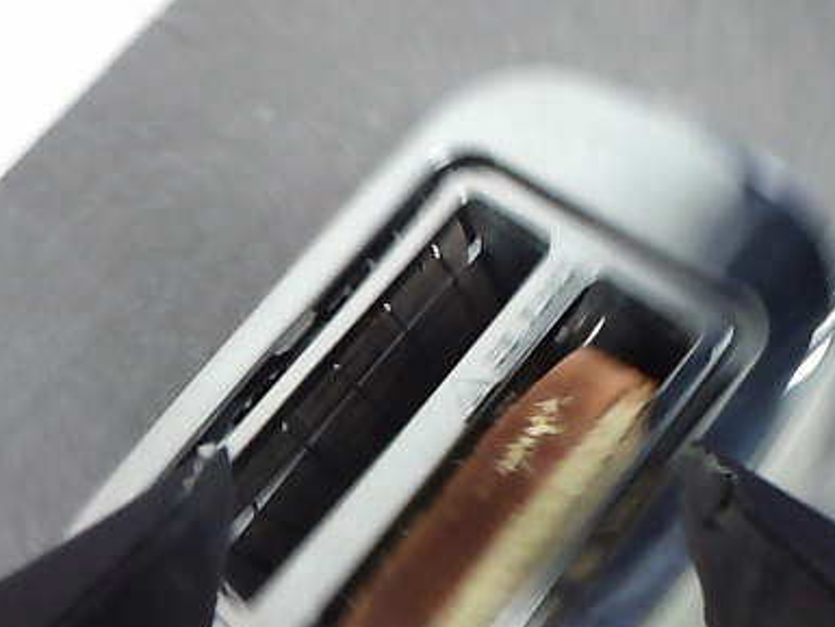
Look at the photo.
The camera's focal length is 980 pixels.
Please give the horizontal and the vertical move that line up the jaws with the slice located at (497, 526). Reply in plain English. Shift it 9 mm right and 67 mm down.
In the direction the gripper is pointing, how far off is the slice located at (497, 526)? Reply in plain English. 86 mm more.
